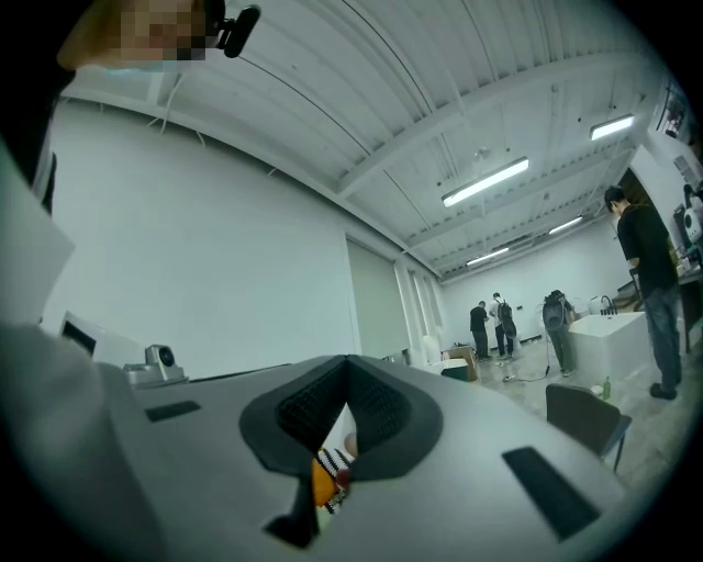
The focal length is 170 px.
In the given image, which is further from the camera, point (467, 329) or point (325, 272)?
point (467, 329)

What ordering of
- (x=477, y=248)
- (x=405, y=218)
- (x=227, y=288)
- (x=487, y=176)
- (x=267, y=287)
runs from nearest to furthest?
(x=227, y=288) → (x=267, y=287) → (x=487, y=176) → (x=405, y=218) → (x=477, y=248)

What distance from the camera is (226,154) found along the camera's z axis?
100.5 cm

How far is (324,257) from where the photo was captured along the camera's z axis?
1.488m

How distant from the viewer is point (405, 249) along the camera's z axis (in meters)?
2.969

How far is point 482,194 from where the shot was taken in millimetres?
1857

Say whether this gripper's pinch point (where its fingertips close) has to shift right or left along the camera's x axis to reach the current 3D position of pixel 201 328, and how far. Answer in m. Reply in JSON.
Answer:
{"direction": "left", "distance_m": 0.720}

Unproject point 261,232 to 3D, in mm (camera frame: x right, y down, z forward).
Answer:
(-620, -313, 1089)

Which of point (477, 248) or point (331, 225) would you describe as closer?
point (331, 225)

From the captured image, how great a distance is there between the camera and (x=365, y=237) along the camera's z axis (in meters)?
2.270

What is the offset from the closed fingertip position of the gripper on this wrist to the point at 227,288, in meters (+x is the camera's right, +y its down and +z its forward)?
(-0.668, 0.017, 0.701)

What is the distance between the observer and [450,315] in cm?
416.8

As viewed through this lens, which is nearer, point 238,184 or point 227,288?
point 227,288

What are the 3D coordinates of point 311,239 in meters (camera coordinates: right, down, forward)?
(-0.331, -0.322, 1.442)

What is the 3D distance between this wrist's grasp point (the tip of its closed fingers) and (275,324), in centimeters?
98.3

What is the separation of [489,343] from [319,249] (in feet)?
16.298

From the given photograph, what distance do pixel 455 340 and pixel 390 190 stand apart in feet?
13.938

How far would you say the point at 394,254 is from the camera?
2.869 meters

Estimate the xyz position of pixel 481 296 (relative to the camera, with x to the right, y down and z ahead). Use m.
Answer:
(3.625, 0.579, 3.771)

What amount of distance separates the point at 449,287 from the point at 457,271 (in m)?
0.525

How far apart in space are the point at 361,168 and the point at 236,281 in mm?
1479

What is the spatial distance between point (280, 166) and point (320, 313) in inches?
51.11

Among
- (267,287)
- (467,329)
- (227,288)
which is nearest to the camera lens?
(227,288)

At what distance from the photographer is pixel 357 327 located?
148.4 centimetres

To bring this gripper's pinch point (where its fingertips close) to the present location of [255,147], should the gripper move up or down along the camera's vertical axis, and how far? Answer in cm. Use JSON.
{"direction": "up", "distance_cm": 107.6}

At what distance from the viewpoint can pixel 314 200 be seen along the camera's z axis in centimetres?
168.0

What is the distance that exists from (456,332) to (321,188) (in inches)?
186.68
